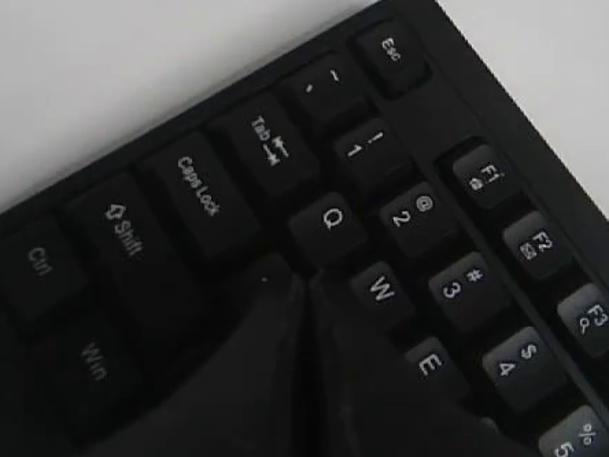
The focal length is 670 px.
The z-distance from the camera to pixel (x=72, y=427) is 14.4 centimetres.
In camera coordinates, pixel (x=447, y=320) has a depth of 15.0 centimetres.
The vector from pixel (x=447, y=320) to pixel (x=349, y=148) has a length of 4.4 centimetres.
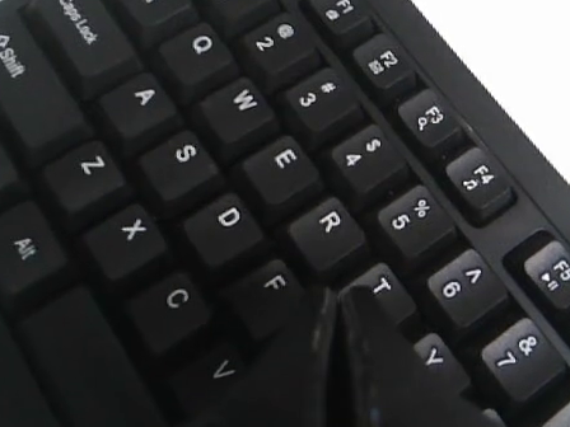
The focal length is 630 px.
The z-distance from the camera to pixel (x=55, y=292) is 14.3 centimetres.
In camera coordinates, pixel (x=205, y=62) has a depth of 15.7 centimetres.
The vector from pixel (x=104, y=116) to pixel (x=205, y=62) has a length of 2.8 centimetres.
